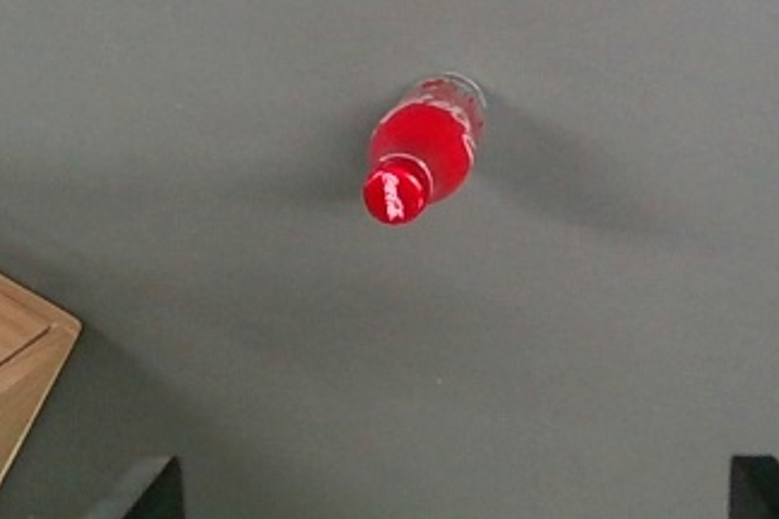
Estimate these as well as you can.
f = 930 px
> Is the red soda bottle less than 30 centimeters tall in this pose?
yes
